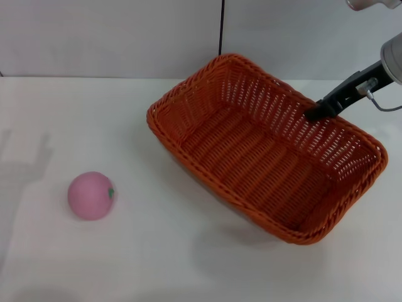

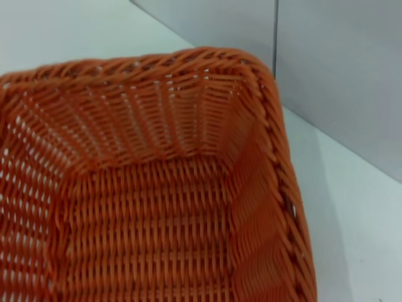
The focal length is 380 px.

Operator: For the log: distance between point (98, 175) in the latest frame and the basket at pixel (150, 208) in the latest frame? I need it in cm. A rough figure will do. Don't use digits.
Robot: Six centimetres
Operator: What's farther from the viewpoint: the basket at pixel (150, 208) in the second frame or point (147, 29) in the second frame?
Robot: Point (147, 29) in the second frame
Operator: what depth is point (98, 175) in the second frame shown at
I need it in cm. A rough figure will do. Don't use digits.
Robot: Thirty-three centimetres
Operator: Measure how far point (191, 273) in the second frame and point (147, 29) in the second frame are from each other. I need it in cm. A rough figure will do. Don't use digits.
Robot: Twenty-five centimetres
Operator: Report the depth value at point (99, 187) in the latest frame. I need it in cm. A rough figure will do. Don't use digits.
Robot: Thirty-three centimetres
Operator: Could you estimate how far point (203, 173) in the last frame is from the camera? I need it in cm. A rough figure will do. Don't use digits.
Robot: Thirty-two centimetres
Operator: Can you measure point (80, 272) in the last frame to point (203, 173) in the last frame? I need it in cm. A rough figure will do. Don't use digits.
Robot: Twelve centimetres
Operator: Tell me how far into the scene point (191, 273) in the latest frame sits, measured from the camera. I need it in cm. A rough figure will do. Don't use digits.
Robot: Twenty-eight centimetres
